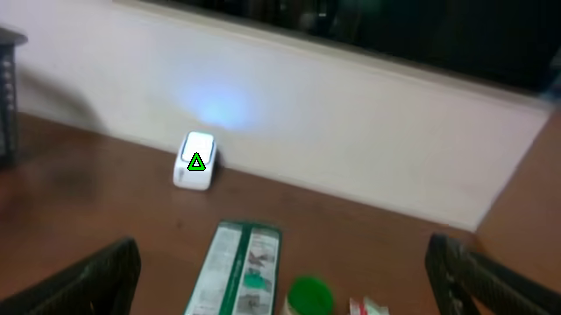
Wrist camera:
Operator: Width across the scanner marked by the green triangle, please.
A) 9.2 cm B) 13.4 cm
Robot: A) 9.2 cm
